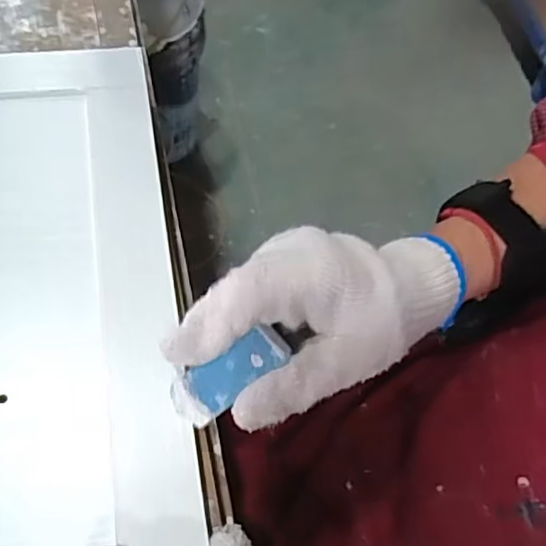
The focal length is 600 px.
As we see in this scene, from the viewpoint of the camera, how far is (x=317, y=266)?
10.05 inches

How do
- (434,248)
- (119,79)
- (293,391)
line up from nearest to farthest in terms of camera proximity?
1. (293,391)
2. (434,248)
3. (119,79)

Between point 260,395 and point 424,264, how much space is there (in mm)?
110

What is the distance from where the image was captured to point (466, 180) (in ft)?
5.067

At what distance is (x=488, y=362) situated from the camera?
32.9cm

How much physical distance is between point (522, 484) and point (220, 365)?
14.5cm

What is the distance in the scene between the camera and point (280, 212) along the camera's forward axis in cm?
142.4

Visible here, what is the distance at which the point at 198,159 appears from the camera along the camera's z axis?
145.6 cm

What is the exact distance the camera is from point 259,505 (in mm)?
355

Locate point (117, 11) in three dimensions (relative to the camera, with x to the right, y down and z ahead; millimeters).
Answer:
(-119, -191, 471)

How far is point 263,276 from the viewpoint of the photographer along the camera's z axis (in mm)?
244

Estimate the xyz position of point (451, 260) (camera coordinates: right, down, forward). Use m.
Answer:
(0.085, -0.003, 0.308)

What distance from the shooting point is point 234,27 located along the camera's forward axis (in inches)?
70.39

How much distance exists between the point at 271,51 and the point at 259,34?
0.207 ft

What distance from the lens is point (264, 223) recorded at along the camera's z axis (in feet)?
4.590

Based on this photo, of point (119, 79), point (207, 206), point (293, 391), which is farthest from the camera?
point (207, 206)

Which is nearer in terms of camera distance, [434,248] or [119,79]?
[434,248]

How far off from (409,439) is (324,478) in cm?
5.8

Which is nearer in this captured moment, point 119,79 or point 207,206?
point 119,79

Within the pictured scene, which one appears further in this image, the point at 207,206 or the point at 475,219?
the point at 207,206

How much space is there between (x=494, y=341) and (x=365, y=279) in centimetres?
11.5

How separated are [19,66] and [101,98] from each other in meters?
0.061

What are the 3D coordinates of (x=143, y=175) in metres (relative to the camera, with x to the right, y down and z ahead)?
(-0.084, -0.059, 0.389)
